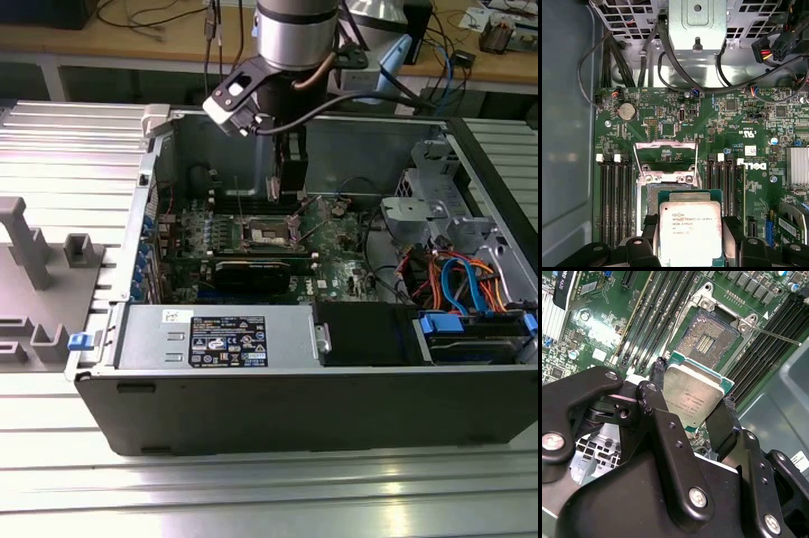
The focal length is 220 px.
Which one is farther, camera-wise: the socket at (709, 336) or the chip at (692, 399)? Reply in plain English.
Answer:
I think the socket.
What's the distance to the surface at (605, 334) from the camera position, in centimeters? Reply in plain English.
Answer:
Estimated at 23.1 centimeters.
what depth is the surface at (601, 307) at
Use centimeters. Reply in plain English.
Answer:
About 21.6 centimeters.
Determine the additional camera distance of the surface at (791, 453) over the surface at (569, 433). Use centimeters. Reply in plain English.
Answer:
About 12.7 centimeters further away.
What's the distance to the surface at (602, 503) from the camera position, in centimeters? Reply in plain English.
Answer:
Roughly 5.7 centimeters.
